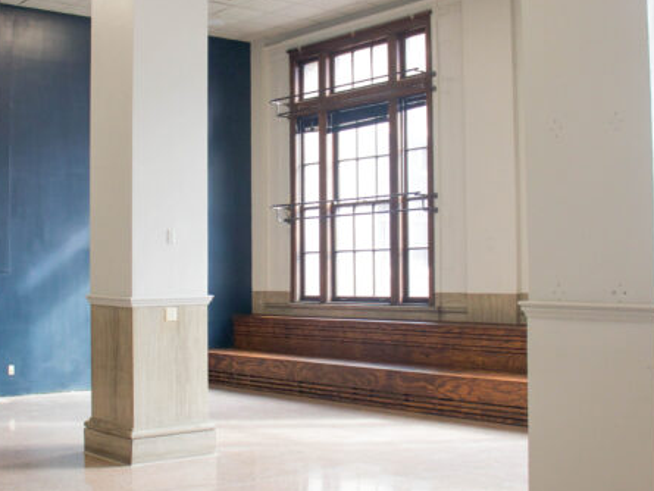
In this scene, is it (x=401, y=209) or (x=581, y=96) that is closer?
(x=581, y=96)

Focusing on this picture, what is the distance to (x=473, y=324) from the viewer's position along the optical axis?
29.6 feet

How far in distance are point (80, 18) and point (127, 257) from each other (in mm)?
4978

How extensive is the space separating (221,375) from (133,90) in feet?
16.4

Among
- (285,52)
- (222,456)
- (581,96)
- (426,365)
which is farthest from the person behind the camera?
(285,52)

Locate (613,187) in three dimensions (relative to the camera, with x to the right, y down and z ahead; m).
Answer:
(1.10, -0.22, 3.65)

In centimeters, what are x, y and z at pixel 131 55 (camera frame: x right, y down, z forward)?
(-134, -130, 635)

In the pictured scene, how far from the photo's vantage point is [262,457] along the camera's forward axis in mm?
6452

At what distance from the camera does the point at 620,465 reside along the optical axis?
360 cm

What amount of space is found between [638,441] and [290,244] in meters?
7.80

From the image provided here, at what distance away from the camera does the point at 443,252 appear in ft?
31.1

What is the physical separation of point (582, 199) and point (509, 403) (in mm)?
4299

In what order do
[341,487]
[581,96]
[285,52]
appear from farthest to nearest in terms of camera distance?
[285,52] → [341,487] → [581,96]

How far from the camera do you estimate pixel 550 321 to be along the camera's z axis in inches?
150

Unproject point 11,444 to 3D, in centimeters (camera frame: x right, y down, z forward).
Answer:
(-236, 149, 699)

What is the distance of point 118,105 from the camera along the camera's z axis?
647 cm

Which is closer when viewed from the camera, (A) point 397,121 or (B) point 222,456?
(B) point 222,456

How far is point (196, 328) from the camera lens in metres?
6.60

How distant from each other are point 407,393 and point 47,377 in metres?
3.91

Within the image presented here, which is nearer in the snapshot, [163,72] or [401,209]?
[163,72]

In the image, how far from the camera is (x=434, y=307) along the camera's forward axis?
31.4 feet

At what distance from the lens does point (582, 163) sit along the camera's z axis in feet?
12.3

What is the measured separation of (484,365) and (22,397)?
4.71 meters
